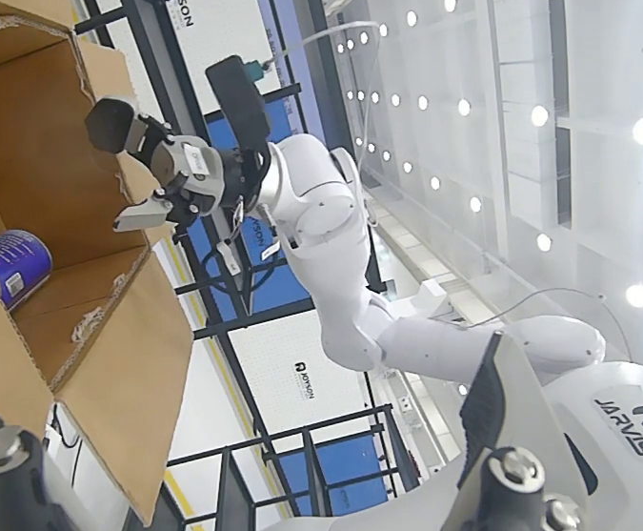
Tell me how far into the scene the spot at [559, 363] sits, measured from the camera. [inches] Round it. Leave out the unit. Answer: 23
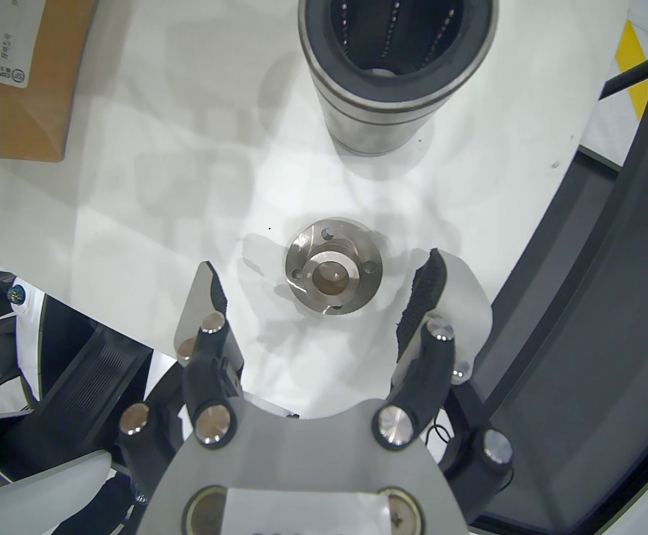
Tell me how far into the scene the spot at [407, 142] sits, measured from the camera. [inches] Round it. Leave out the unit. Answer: 5
